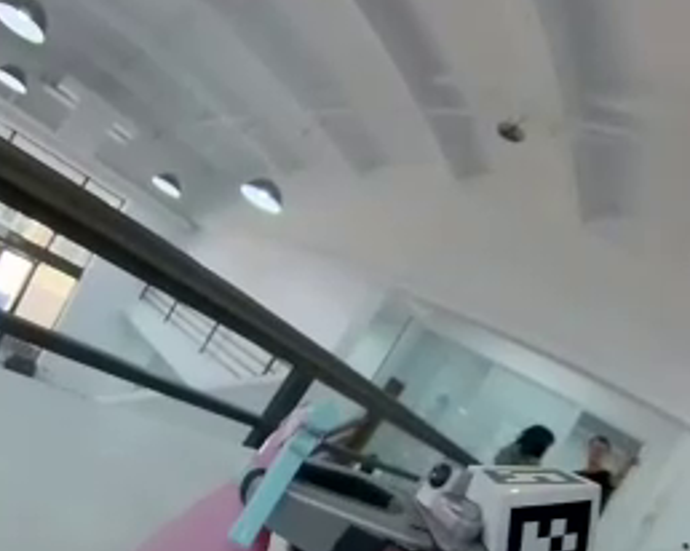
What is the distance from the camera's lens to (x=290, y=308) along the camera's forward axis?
5.893 meters

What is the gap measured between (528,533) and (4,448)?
42.9 cm

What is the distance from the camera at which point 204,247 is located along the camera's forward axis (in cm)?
742.3

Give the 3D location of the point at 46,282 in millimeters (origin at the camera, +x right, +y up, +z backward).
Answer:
(-5057, 107, -5802)

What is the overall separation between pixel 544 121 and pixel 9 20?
486.7 cm

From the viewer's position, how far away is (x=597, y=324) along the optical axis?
12.811 feet

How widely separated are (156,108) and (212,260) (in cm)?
280.7

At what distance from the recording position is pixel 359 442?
14.581 feet

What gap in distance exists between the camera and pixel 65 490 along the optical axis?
28.0cm

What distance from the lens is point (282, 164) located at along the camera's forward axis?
271.55 inches

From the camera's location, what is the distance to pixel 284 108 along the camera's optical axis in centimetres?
552.6

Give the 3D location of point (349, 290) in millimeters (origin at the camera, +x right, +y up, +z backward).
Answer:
(58, -193, -5549)

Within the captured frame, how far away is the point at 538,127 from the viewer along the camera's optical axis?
3928mm

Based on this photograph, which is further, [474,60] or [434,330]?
[434,330]

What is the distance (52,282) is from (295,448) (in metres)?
7.504

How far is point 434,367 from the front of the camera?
246.62 inches

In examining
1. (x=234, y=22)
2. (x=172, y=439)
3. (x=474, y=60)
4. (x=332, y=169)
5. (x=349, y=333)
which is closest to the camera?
(x=172, y=439)

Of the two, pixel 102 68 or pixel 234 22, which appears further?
pixel 102 68

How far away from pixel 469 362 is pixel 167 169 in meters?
5.940

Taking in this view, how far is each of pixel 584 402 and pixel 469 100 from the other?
3903 millimetres

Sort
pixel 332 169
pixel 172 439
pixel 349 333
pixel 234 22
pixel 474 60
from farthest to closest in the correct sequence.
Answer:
pixel 332 169 > pixel 349 333 > pixel 234 22 > pixel 474 60 > pixel 172 439

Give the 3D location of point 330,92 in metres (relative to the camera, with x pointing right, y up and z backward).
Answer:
(-0.112, 2.253, -5.031)

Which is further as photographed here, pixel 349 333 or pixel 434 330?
pixel 434 330
